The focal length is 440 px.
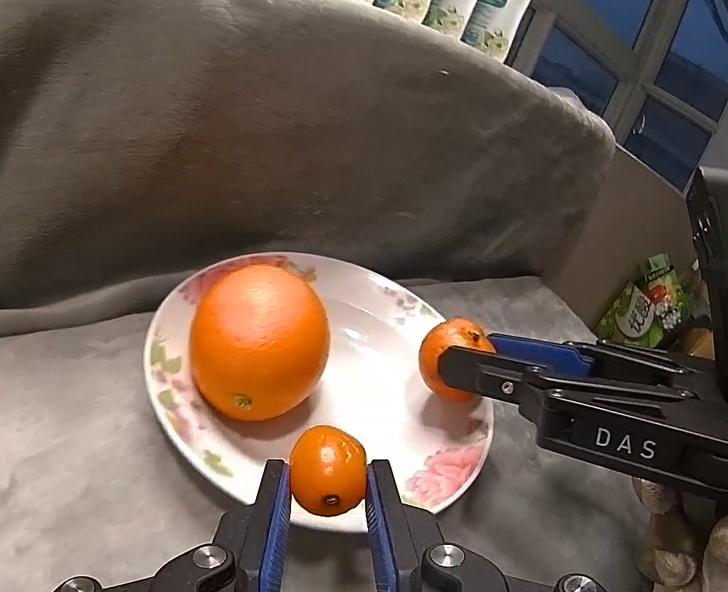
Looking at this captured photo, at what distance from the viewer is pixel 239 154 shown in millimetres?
216

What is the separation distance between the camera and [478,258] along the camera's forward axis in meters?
0.391

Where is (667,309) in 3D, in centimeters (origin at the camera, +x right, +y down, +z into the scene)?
(51.8, 0.2, 61.7)

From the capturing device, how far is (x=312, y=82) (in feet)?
0.693

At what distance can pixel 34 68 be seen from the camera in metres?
0.133

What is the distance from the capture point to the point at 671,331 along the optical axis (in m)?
0.611

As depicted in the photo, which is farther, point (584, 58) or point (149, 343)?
point (584, 58)

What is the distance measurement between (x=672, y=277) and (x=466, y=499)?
2.189ft

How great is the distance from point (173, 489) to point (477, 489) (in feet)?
0.502

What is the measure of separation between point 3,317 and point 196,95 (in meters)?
0.161

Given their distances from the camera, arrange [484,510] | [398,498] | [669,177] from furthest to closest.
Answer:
[669,177] → [484,510] → [398,498]

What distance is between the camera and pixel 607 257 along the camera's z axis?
57.9 cm

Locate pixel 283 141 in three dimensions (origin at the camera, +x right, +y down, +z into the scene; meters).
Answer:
(-0.042, -0.086, 0.227)

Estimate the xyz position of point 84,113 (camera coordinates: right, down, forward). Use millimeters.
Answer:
(-123, -89, 158)

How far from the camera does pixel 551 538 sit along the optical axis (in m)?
0.196

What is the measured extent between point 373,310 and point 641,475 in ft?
0.627

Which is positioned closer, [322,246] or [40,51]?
[40,51]

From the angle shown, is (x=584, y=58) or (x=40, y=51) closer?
(x=40, y=51)

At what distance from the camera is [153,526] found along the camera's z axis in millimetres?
141

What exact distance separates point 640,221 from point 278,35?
1.942 feet

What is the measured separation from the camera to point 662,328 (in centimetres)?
62.3

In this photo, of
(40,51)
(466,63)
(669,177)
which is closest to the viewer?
(40,51)

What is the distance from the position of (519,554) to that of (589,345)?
0.363 feet
